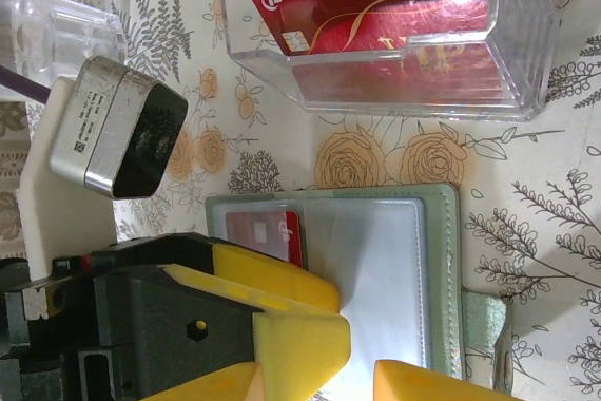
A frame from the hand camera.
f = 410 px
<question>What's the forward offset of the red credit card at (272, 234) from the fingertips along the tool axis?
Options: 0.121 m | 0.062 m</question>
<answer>0.121 m</answer>
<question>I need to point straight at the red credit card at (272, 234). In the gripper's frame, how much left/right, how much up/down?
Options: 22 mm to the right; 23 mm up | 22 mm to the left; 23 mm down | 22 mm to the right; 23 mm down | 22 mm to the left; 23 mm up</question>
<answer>22 mm to the left; 23 mm down</answer>
